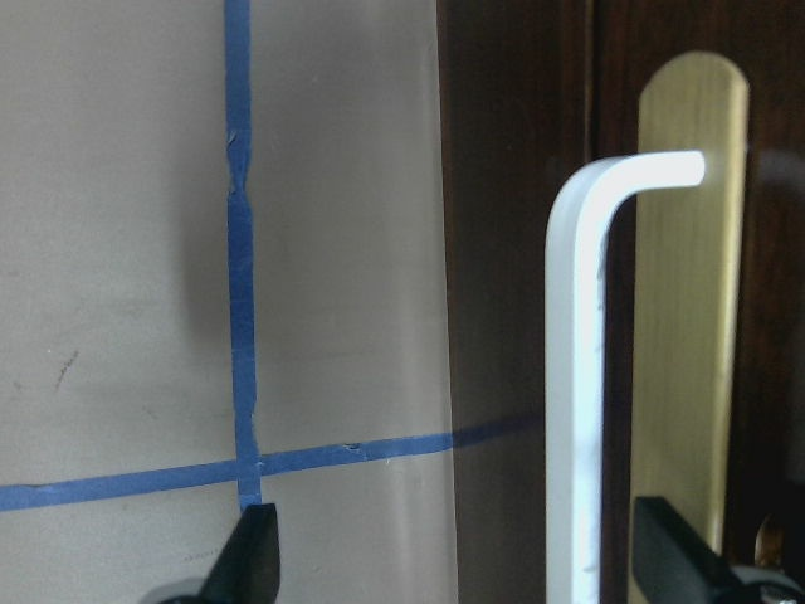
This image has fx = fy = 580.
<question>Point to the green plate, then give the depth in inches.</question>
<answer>Green plate not found</answer>
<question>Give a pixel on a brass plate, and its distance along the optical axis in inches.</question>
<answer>column 687, row 315, 5.2 in</answer>
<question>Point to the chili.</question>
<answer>No chili in this image</answer>
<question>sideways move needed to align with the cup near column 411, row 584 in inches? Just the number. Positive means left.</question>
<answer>Can't see any cup</answer>
